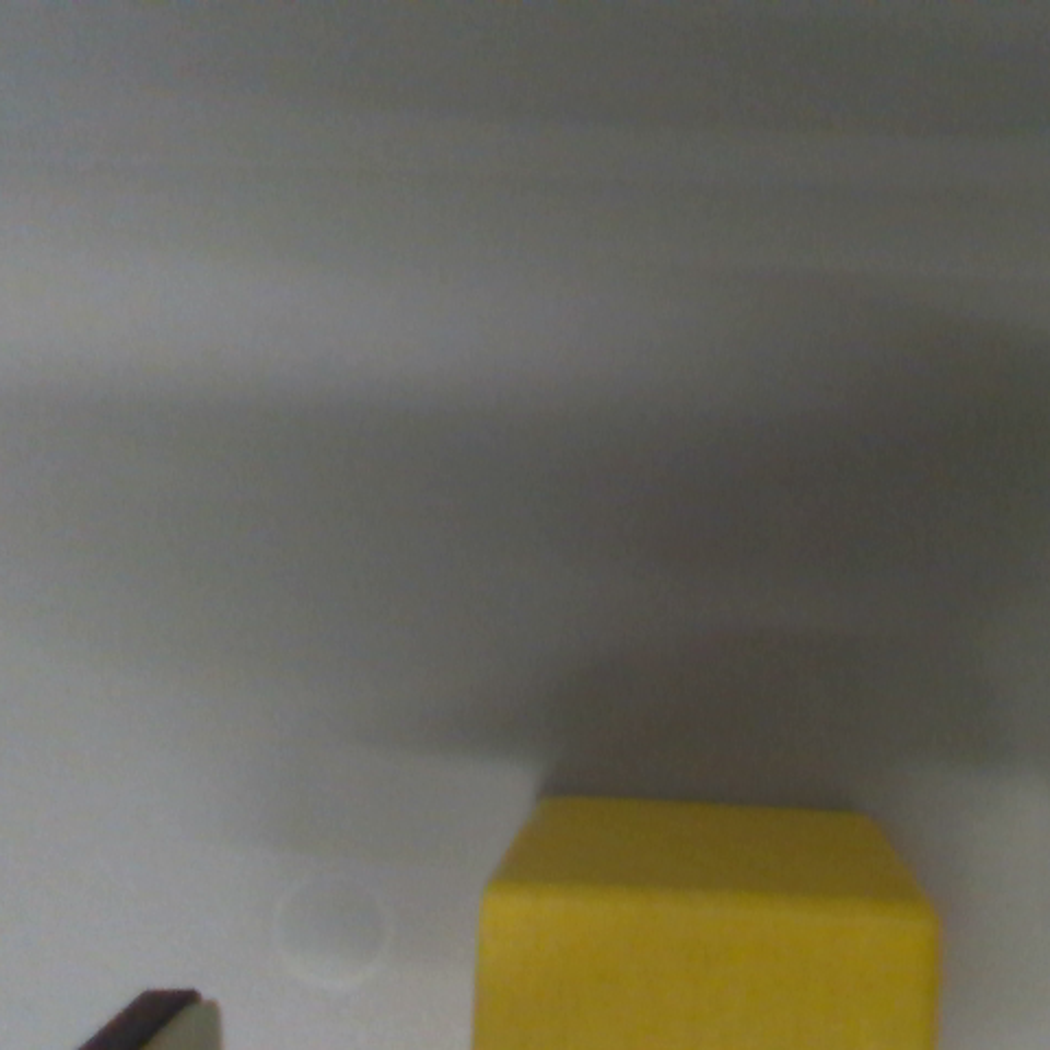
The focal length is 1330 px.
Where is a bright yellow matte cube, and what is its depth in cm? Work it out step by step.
Position in the image: (707, 932)
Opposite edges: (480, 923), (939, 923)
Apparent size = 939 − 480 = 459 px
Real size ≈ 4.5 cm
Depth = focal length × real size / apparent size = 1330 × 4.5 / 459 = 13.0 cm
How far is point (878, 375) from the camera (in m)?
0.172
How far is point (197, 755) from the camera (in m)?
0.173
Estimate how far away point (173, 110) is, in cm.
17.1
